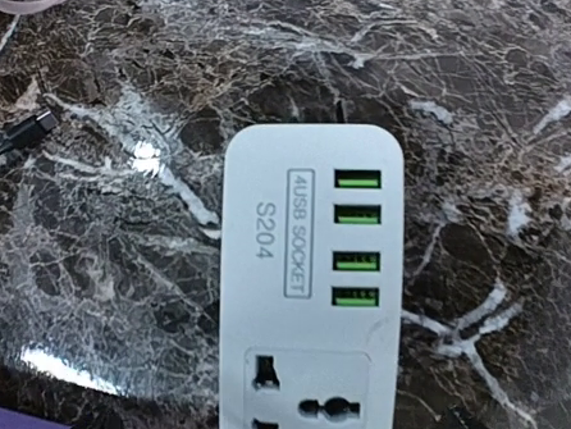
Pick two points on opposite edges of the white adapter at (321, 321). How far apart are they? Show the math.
True size ≈ 4.8 cm
Opposite edges: (220, 320), (399, 323)
Size in pixels = √((399 - 220)² + (323 - 320)²) = 179 px
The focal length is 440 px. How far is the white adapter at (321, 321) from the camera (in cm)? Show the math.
Distance = focal length × true size / size in pixels = 440 × 4.8 / 179 = 11.8 cm
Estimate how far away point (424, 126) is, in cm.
14.2
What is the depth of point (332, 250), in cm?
11.4
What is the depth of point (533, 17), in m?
0.14
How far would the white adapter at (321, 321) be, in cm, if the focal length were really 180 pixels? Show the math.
Distance = focal length × true size / size in pixels = 180 × 4.8 / 179 = 4.8 cm
